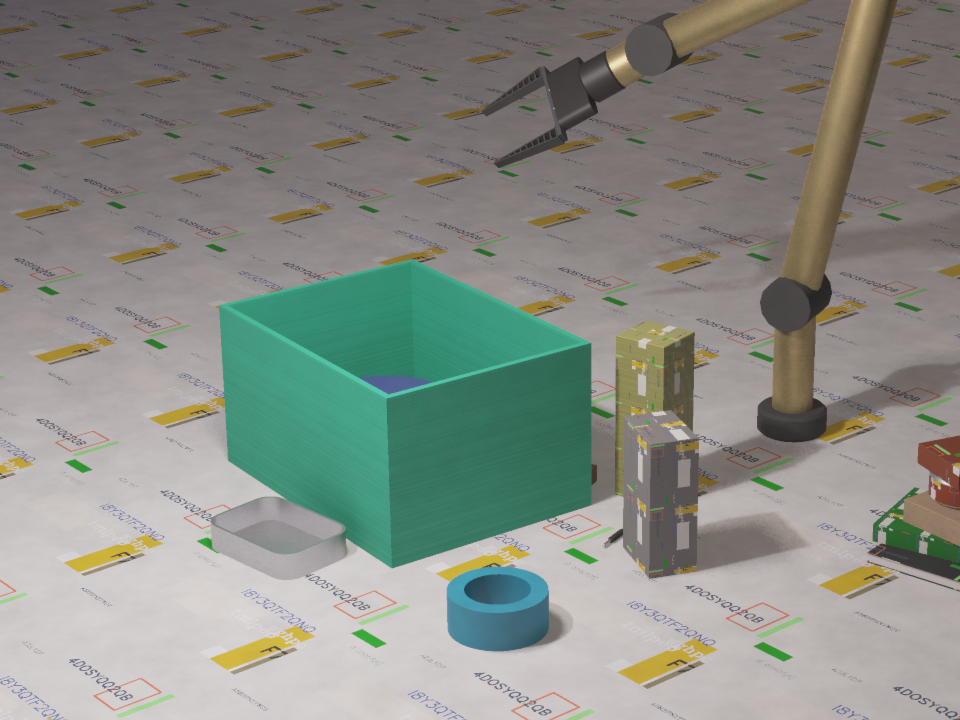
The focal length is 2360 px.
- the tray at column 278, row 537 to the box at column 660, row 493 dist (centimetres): 49
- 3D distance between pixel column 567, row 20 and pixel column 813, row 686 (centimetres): 315
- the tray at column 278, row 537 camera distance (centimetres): 290
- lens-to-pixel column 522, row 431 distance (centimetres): 288
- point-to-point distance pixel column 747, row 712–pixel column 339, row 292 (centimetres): 93
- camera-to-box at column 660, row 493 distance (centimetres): 275
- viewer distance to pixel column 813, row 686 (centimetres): 254
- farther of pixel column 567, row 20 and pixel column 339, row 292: pixel column 567, row 20
